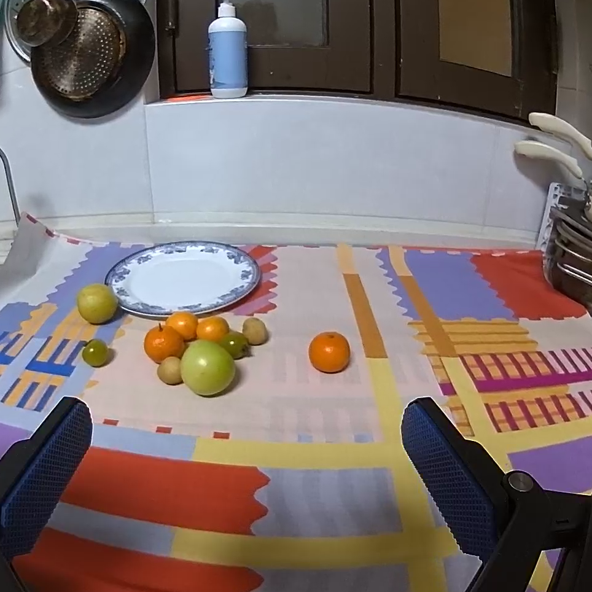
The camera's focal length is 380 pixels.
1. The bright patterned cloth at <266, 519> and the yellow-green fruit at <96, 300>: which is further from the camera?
the yellow-green fruit
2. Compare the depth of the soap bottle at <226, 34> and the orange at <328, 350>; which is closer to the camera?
the orange
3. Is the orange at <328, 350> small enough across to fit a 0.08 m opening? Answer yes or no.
yes
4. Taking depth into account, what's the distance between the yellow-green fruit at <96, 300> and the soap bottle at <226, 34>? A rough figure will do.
approx. 42 cm
